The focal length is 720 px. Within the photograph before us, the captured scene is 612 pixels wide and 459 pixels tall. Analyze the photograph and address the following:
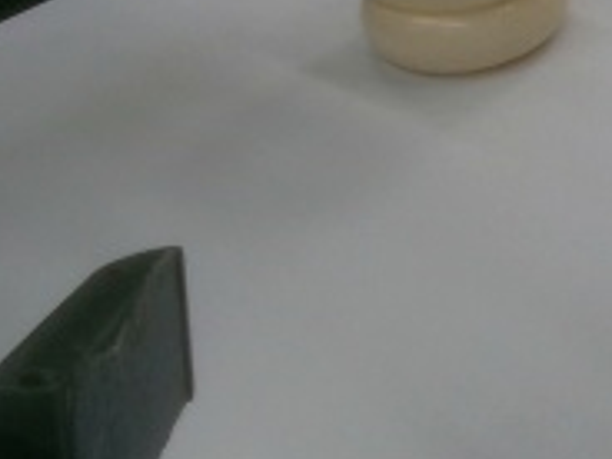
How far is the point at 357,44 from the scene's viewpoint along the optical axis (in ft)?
1.25

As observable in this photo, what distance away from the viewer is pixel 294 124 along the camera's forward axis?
33.9 centimetres

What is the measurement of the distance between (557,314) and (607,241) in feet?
0.12

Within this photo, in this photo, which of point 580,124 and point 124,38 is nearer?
point 580,124

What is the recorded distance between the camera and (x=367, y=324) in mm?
239

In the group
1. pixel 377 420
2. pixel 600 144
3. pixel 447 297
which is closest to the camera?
pixel 377 420

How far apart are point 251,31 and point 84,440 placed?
0.38 meters

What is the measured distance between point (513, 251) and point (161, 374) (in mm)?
182

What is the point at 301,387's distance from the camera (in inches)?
8.92

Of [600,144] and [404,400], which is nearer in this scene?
[404,400]

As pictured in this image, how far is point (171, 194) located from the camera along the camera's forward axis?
320mm

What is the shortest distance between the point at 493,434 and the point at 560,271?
6.6 cm

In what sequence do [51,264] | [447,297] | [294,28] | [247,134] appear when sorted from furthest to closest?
[294,28] > [247,134] > [51,264] > [447,297]

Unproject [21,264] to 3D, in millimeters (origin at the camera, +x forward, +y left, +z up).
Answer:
(308, 116, -15)

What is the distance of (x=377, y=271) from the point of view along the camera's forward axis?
0.841 feet

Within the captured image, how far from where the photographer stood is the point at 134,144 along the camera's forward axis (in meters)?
0.36

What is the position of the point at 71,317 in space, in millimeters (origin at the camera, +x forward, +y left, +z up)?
(81, 25, -10)

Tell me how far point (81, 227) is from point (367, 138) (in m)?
0.13

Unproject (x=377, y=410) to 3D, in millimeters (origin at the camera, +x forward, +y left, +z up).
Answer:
(213, -22, -54)

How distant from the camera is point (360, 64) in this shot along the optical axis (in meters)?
0.37

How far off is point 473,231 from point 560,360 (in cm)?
6.5

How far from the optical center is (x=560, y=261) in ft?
0.78

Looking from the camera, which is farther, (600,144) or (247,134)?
(247,134)
